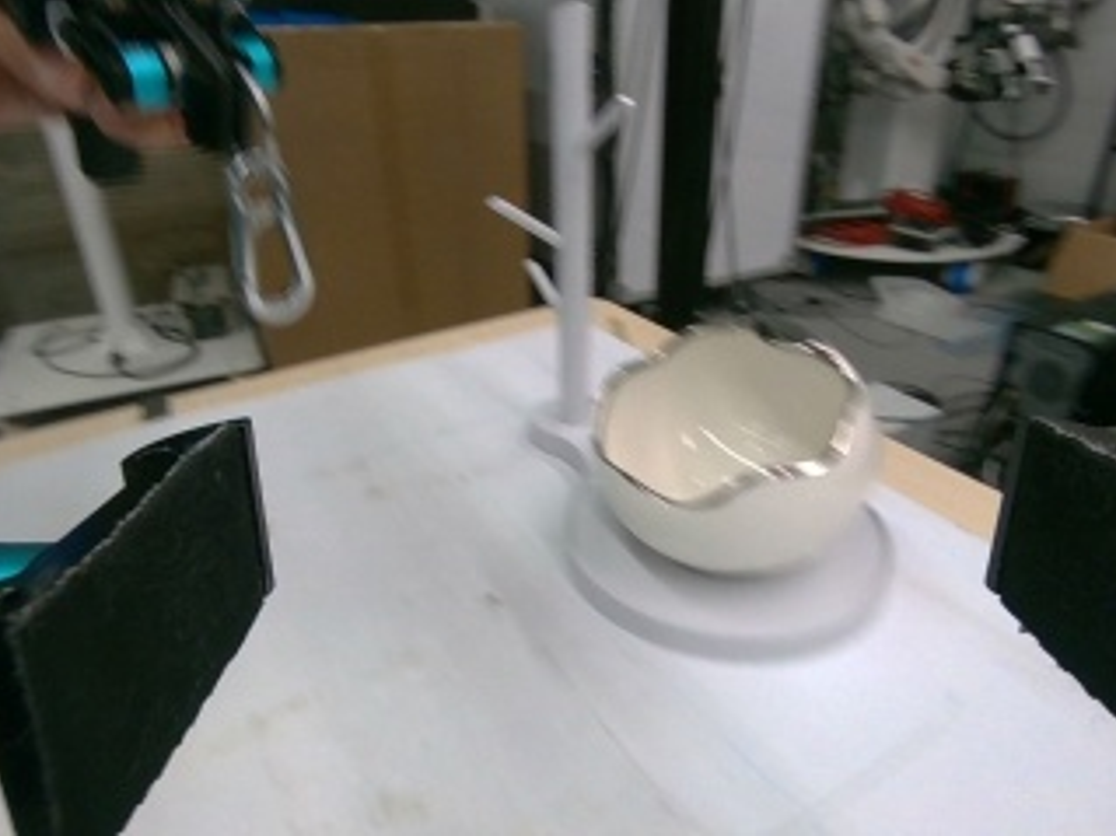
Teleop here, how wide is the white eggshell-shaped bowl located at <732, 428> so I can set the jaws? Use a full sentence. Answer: Side to side, the width of the white eggshell-shaped bowl located at <732, 428> is about 12.8 centimetres.
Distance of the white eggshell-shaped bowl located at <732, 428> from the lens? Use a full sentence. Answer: The depth of the white eggshell-shaped bowl located at <732, 428> is 41.3 centimetres.
